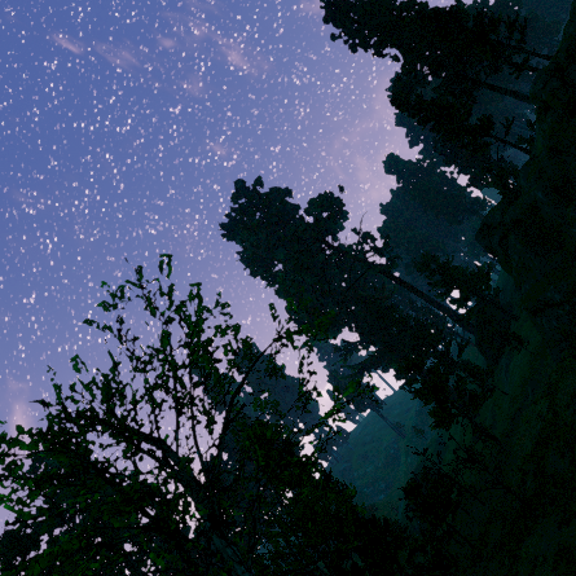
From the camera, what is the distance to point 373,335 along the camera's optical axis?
7140 centimetres

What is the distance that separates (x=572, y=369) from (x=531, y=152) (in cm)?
2212

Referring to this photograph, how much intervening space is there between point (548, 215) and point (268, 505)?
3116 cm

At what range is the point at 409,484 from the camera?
3382cm

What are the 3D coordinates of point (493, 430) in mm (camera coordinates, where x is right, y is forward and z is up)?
(27456, 53674, -18480)

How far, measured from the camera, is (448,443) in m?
70.5

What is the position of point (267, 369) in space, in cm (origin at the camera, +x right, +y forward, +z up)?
(-66, 1764, -323)

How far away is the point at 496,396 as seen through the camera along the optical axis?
56.5 meters

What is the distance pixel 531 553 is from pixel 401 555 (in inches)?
2120

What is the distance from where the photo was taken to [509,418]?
1500 inches

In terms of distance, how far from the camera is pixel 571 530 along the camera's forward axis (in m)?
16.5

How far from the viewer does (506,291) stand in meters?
67.3

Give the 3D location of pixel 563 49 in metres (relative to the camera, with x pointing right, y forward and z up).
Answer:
(18.79, 24.51, 16.14)

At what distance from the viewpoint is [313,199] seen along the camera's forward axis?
7085 cm

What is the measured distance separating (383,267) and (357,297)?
38.6 feet

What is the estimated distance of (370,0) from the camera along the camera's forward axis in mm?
59008

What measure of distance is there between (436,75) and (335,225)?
32565 mm
